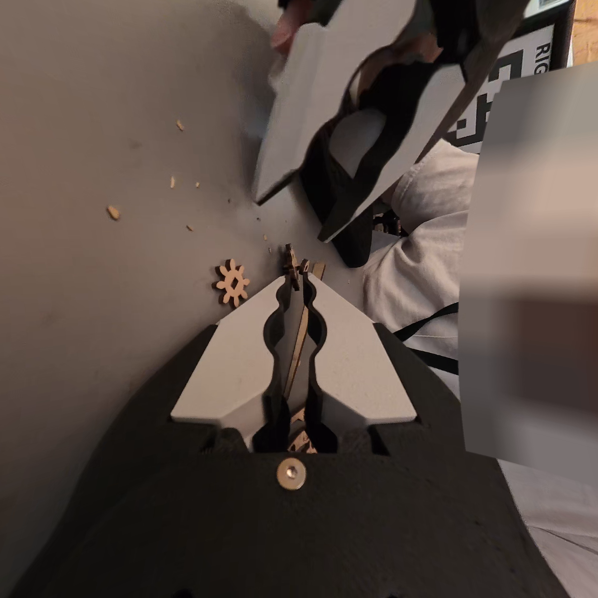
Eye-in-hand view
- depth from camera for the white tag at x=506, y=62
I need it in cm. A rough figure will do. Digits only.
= 53
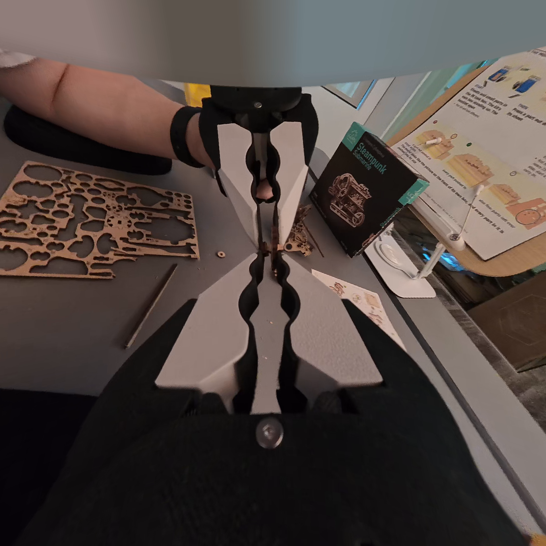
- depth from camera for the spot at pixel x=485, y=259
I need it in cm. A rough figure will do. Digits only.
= 32
